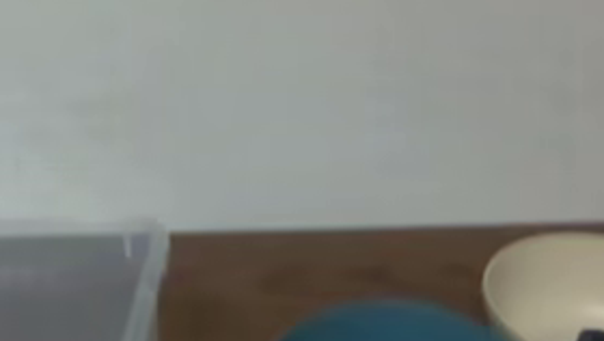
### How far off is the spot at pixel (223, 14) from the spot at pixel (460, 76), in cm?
21.5cm.

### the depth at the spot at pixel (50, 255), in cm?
46.1cm.

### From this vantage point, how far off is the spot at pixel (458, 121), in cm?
65.1cm.

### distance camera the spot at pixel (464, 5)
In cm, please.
60.1cm.

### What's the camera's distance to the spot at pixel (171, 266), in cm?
65.7cm.

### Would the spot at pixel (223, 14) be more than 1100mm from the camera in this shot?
Nope.

